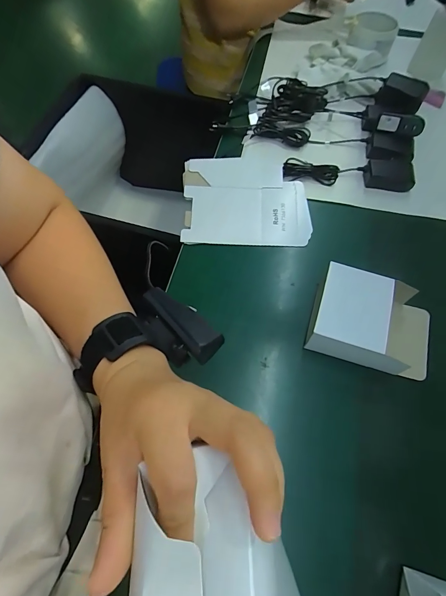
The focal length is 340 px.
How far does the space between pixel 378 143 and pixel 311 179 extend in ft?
0.439

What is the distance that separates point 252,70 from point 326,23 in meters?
0.184

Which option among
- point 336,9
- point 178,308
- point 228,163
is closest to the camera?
point 178,308

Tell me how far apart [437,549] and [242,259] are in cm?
42.7

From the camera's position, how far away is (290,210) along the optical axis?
52.2 cm

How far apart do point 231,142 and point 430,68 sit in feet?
1.453

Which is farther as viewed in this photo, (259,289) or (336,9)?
(336,9)

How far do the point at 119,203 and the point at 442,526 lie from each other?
1.093 m

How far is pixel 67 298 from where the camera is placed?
0.862 feet

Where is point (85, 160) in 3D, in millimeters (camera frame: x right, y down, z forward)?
(-410, -410, 1000)

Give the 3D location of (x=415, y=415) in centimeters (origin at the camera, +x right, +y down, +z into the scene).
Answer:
(24.4, 14.8, 42.4)

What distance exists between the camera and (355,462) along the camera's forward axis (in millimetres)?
437

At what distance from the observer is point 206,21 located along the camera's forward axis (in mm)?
725

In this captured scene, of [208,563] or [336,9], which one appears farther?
[336,9]

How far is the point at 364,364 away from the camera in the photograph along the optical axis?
0.413 meters

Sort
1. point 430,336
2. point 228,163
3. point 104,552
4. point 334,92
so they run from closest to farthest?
point 104,552, point 430,336, point 228,163, point 334,92

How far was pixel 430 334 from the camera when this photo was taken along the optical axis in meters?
0.436

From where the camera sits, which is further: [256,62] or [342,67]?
[256,62]

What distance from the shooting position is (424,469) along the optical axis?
0.421 m

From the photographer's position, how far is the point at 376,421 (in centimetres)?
43.5

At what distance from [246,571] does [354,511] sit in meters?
0.354

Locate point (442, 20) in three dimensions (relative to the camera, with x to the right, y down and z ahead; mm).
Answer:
(392, -494, 598)

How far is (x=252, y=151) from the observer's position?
57.3cm
